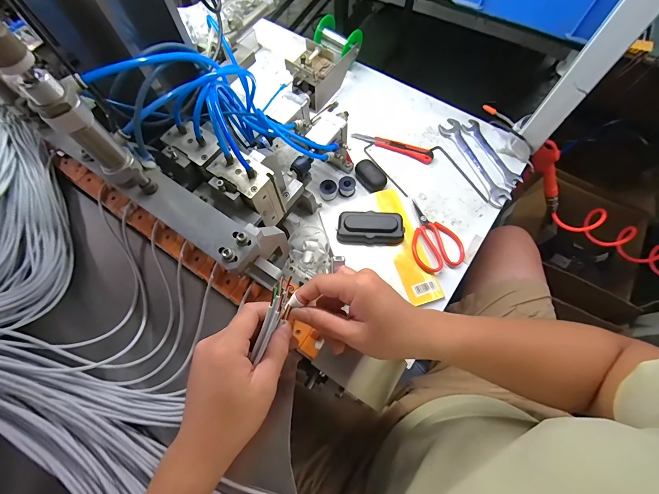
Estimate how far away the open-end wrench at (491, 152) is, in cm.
57.4
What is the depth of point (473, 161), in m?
0.566
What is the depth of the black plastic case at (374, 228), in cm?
51.3
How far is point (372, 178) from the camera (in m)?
0.539
